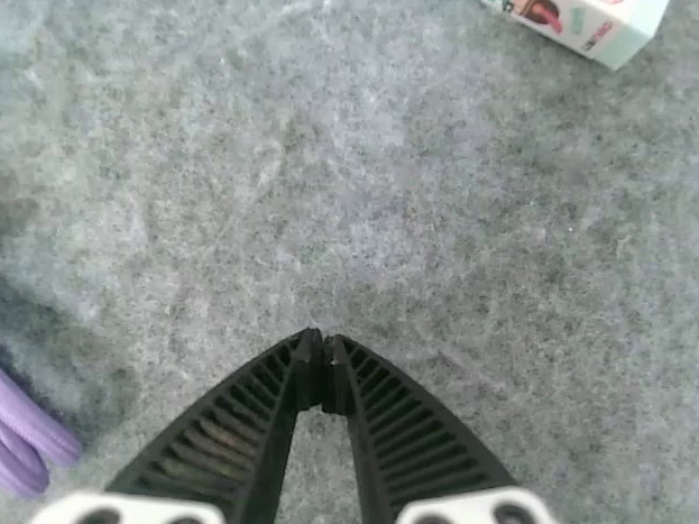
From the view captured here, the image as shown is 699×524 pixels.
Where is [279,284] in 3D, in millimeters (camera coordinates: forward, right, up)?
(134, -18, -6)

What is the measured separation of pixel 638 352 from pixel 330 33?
12.1 centimetres

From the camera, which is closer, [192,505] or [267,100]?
[192,505]

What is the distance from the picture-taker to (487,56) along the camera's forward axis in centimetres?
14.0

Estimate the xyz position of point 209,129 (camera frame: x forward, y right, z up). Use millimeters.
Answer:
(136, -37, 35)

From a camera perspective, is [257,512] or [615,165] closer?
[257,512]

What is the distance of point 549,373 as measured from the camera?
134 millimetres

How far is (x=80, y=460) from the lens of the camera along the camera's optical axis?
5.13 inches

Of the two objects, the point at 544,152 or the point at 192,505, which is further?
the point at 544,152

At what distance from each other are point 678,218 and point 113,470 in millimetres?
165

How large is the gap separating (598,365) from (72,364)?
0.138 meters

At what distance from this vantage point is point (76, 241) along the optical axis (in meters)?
0.133

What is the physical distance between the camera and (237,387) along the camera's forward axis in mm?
102

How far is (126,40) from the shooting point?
0.137 metres

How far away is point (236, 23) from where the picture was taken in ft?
0.455

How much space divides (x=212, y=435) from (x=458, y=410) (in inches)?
2.73

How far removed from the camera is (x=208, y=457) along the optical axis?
84 mm

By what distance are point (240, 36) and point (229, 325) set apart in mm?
78

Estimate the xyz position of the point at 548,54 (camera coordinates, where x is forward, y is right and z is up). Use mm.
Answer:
(141, 56, 58)

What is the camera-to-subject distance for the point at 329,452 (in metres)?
0.132

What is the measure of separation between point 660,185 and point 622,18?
0.046 m
